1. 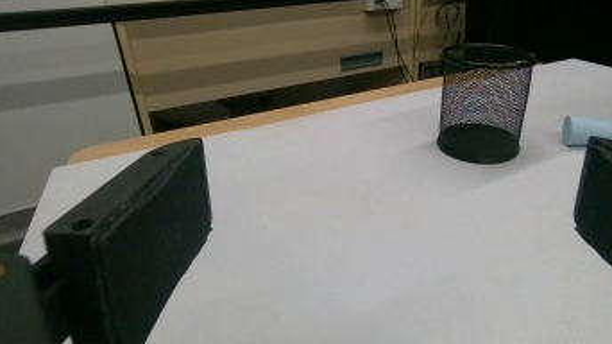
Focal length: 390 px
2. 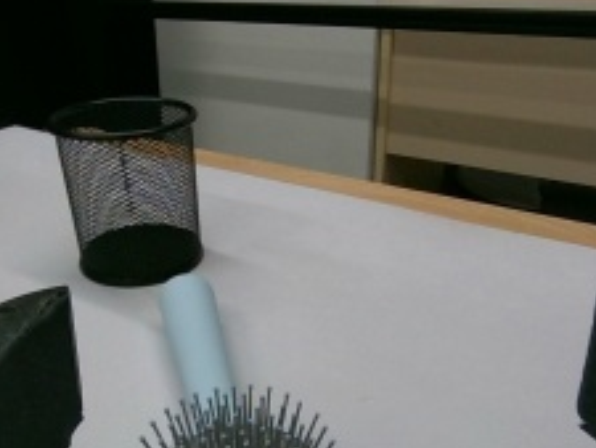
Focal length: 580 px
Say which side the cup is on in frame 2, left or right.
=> left
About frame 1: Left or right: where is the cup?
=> right
